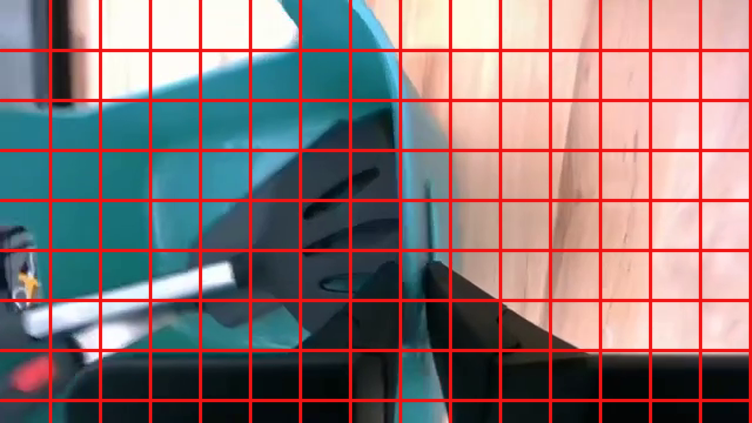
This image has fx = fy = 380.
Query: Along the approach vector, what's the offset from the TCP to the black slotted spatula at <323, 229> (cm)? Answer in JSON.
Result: {"result_cm": 8.8}
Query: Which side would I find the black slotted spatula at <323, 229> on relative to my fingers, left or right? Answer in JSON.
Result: {"result": "left"}
